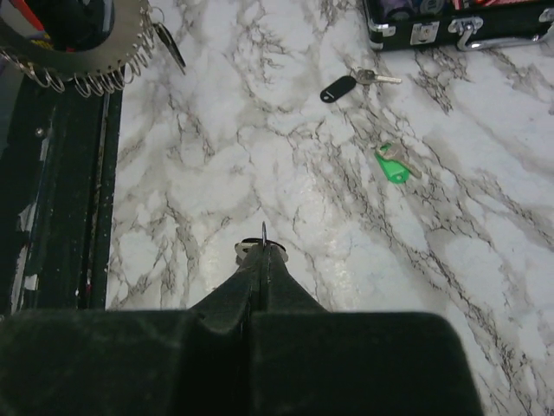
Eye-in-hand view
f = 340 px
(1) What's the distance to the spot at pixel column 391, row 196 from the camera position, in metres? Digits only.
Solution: 0.329
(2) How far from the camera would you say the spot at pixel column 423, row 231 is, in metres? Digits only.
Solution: 0.308
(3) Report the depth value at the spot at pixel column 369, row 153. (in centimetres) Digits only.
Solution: 35.5
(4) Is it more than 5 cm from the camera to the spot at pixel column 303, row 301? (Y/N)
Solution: Y
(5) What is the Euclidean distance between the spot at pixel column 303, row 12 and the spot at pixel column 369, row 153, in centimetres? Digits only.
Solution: 26.2
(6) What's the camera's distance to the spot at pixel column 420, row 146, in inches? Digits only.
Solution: 13.8
